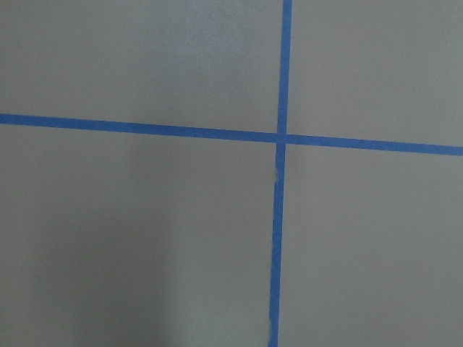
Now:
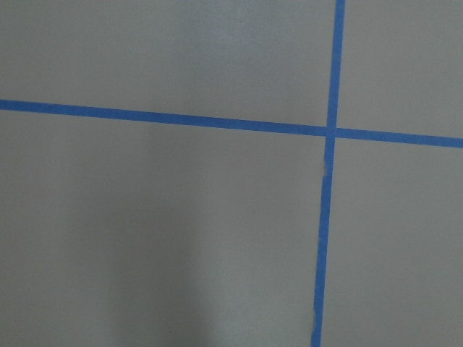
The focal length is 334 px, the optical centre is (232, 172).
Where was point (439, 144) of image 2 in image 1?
[385, 149]
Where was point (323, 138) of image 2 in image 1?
[274, 144]
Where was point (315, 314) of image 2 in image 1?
[271, 323]
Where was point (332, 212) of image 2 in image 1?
[285, 217]
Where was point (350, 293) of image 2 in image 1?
[305, 300]
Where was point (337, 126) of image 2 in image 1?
[287, 132]
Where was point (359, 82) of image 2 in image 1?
[307, 90]
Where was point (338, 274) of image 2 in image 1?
[292, 280]
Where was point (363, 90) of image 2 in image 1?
[311, 97]
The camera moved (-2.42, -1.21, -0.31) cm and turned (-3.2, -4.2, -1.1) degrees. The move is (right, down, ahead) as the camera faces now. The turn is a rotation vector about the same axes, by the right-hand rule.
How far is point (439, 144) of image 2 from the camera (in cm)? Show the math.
In image 1: (385, 149)
Lens distortion: small
Without the rotation = (385, 149) rotated by (3.2, 4.2, 1.1) degrees = (417, 132)
Shift in x = 417 − 439 = -22 px
Pixels from centre = 417 − 232 = 185 px
Depth = (focal length × move right − pixels from centre × move ahead) / shift = (334 × (-2.42) − 185 × (-0.31)) / (-22) = (-808.28 − (-57.35)) / (-22) = -750.93 / (-22) = 34.1 cm
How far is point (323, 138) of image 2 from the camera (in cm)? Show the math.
In image 1: (274, 144)
Lens distortion: small
Without the rotation = (274, 144) rotated by (3.2, 4.2, 1.1) degrees = (300, 126)
Shift in x = 300 − 323 = -23 px
Pixels from centre = 300 − 232 = 68 px
Depth = (focal length × move right − pixels from centre × move ahead) / shift = (334 × (-2.42) − 68 × (-0.31)) / (-23) = (-808.28 − (-21.08)) / (-23) = -787.2 / (-23) = 34.2 cm
